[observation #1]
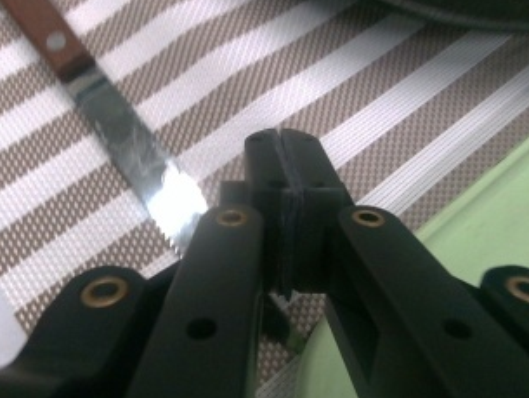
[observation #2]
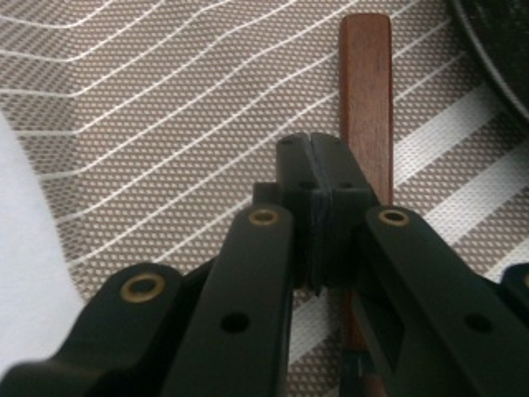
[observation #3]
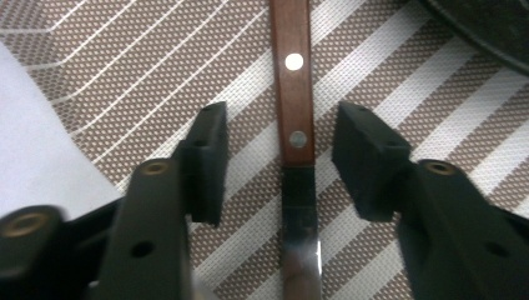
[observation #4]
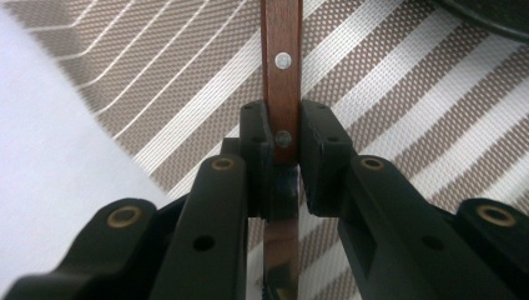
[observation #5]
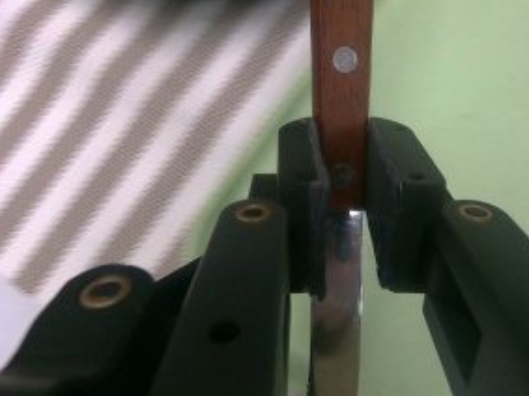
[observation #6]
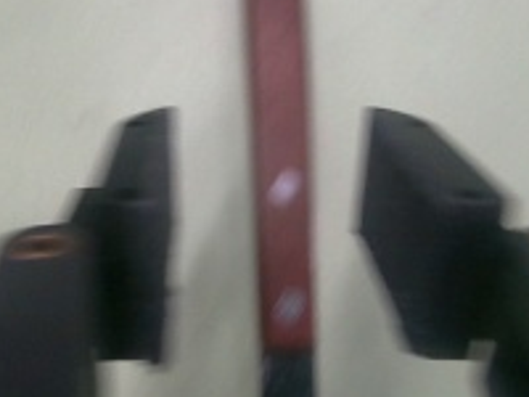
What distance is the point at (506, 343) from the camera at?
Estimated at 77 millimeters.
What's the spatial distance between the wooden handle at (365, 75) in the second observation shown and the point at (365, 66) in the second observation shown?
3 millimeters or so.
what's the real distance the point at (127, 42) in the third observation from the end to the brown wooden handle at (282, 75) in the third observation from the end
About 75 millimeters, straight-line.
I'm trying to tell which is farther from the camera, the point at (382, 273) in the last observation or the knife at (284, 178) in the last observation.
The knife at (284, 178) in the last observation sits farther back.
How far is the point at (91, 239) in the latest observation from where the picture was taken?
Its depth is about 78 millimeters.
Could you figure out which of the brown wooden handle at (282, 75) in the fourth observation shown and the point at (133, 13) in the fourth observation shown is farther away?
Farther: the point at (133, 13) in the fourth observation shown
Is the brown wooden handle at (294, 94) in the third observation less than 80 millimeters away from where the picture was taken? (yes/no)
No.
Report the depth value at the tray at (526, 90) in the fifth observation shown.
Estimated at 148 millimeters.
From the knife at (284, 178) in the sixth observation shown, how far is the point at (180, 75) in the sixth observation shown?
~41 millimeters
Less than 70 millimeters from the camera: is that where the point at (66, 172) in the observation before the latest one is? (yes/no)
No.
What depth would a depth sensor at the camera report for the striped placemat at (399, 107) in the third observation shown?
That's 107 millimeters.
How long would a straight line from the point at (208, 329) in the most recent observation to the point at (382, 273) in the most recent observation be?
roughly 50 millimeters
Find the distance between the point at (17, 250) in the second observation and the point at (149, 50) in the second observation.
I'd say 76 millimeters.
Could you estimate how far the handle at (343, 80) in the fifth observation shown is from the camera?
Its depth is about 94 millimeters.
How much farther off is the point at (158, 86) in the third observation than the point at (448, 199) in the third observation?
by 45 millimeters
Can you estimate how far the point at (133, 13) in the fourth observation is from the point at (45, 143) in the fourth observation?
About 74 millimeters.
